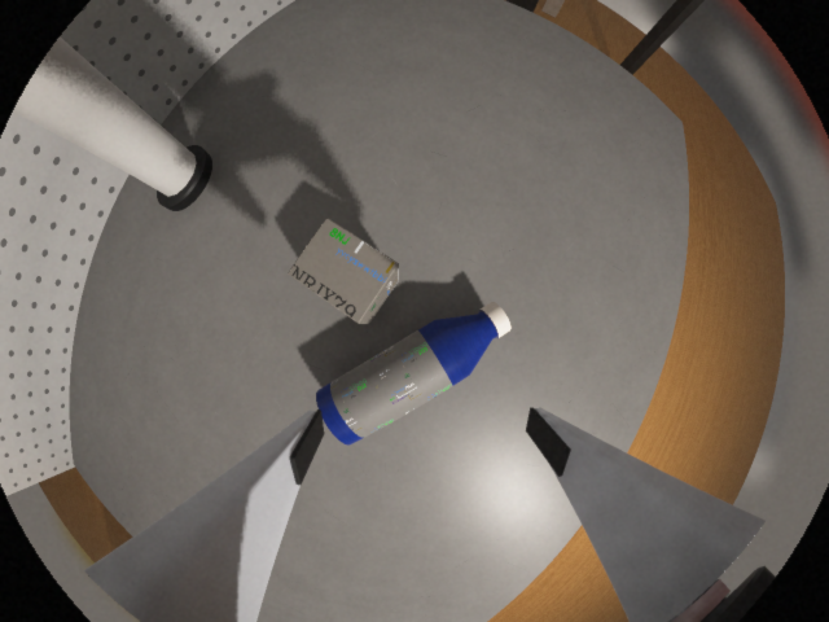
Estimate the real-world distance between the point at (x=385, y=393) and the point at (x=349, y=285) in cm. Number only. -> 8.3
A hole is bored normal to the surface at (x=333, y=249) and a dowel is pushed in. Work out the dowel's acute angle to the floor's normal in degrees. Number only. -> 0
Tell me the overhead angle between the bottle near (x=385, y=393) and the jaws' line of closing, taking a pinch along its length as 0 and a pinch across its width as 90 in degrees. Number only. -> 32
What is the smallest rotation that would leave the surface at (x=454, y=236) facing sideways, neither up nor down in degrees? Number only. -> 90
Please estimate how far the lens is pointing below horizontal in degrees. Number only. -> 86
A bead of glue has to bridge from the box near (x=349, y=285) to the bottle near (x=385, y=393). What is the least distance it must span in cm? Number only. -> 2.7
